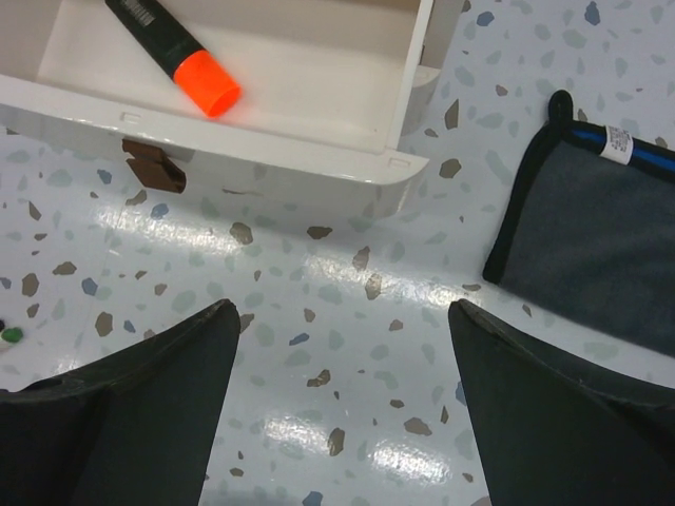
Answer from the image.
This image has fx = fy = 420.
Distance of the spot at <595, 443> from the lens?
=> 6.3 centimeters
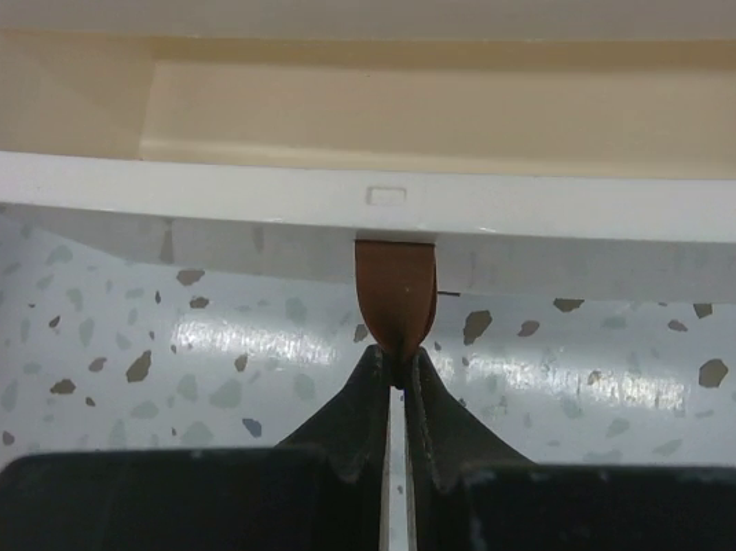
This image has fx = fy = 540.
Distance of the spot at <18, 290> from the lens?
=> 41.0 centimeters
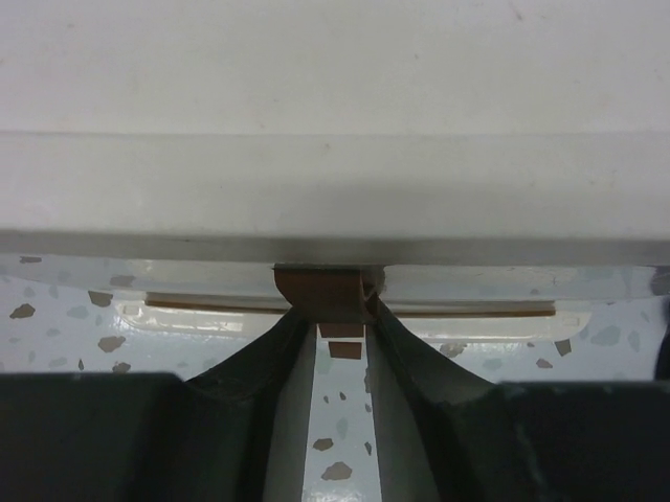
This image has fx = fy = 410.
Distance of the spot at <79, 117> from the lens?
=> 7.3 centimeters
